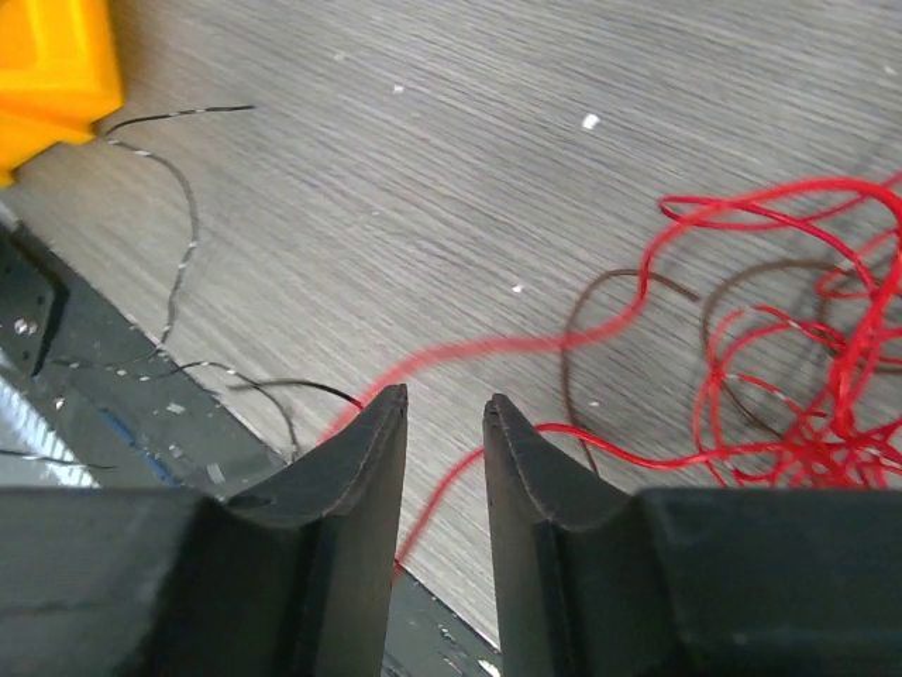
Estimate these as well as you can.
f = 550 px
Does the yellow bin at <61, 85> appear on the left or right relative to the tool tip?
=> I'd say left.
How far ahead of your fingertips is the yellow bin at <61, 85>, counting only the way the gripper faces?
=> The yellow bin at <61, 85>: 16.9 cm.
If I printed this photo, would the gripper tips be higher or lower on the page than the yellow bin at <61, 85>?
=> In the photo, the gripper tips appear lower than the yellow bin at <61, 85>.
